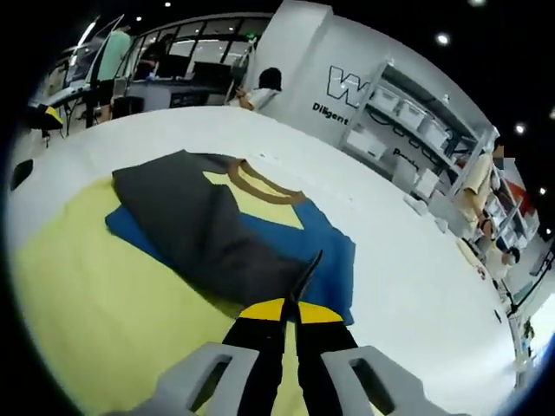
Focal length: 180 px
Camera distance of the point at column 232, row 85?
1.89 meters from the camera.
The point at column 302, row 83 or the point at column 186, row 217: which one is farther away from the camera?
It would be the point at column 302, row 83.
Of the two, the point at column 233, row 256 and the point at column 385, row 140, which one is farther back?
Probably the point at column 385, row 140.
How far is the point at column 366, row 118 from where the picture was taken?
About 2.06 meters from the camera.
Please report the distance between the lens and the point at column 258, row 163.
The point at column 258, row 163 sits about 0.37 meters away.
In the actual world, the point at column 258, row 163 is how far from the point at column 232, row 85?
Roughly 2.32 meters in a straight line.
